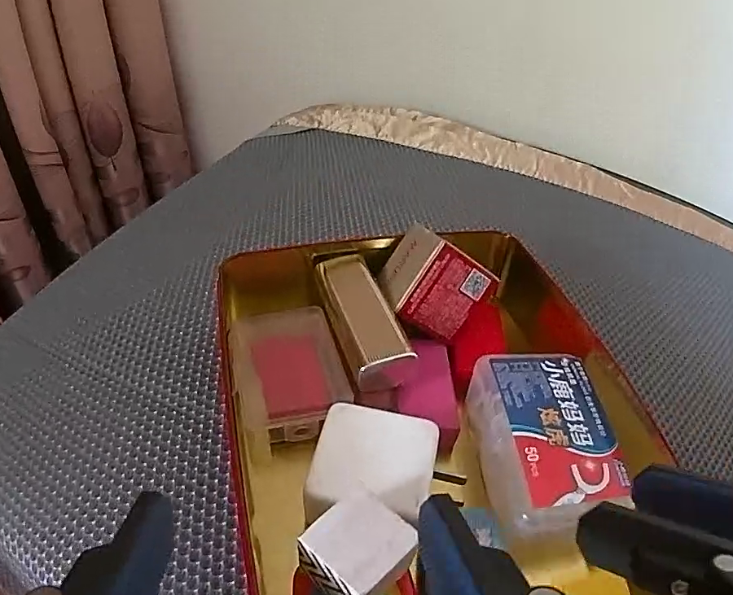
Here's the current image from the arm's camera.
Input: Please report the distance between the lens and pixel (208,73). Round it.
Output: 27 in or so.
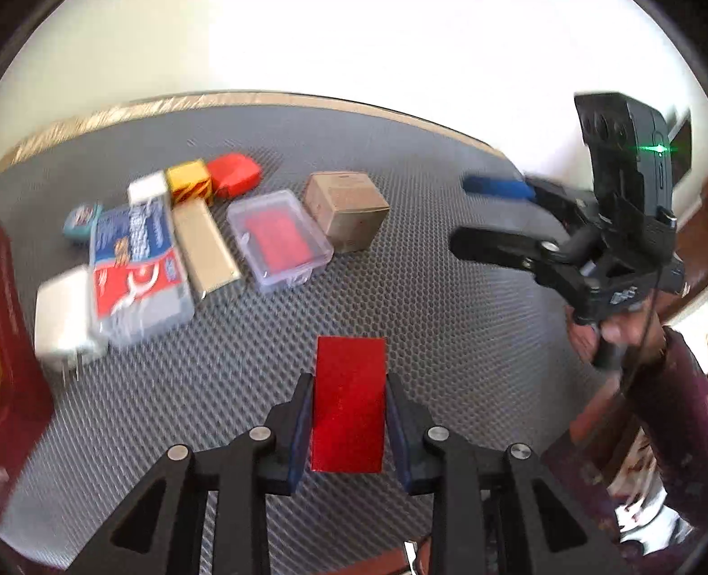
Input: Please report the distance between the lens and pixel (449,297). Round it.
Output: 10 in or so.
